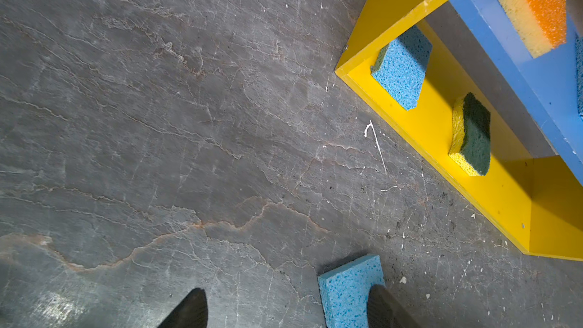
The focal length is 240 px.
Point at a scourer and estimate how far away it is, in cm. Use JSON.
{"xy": [470, 150], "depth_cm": 36.3}
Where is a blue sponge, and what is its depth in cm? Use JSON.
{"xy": [345, 285], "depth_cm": 24.2}
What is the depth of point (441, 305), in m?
0.334
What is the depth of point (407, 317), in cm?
7.3
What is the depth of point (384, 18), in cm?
25.2
